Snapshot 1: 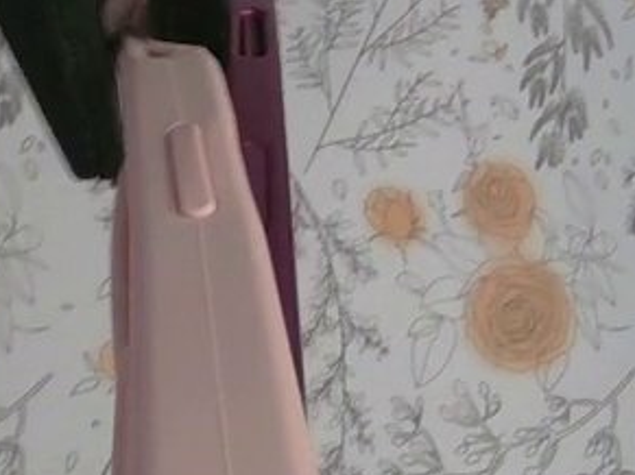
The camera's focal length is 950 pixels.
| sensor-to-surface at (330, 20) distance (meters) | 0.341 |
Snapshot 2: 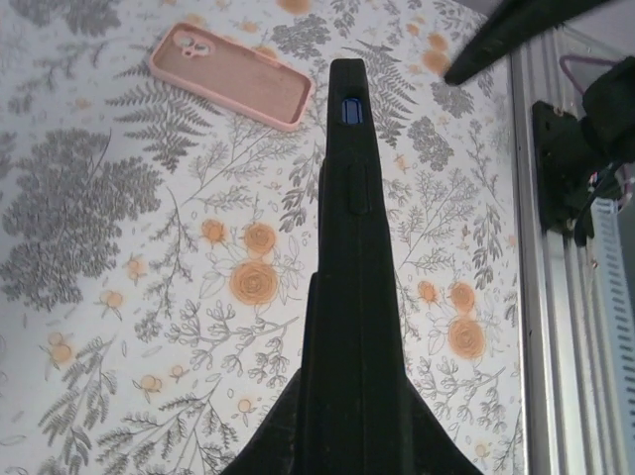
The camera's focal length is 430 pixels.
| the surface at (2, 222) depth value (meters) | 0.324 |
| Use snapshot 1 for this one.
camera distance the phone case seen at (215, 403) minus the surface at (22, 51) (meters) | -0.048 |
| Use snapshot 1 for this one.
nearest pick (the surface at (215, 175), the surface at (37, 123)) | surface at (215, 175) |
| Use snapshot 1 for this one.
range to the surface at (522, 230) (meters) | 0.348 |
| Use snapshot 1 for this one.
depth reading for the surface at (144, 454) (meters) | 0.066 |
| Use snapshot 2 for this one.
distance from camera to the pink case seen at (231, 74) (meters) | 0.437 |
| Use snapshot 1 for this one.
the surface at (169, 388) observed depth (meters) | 0.069 |
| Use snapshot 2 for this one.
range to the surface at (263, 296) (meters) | 0.358 |
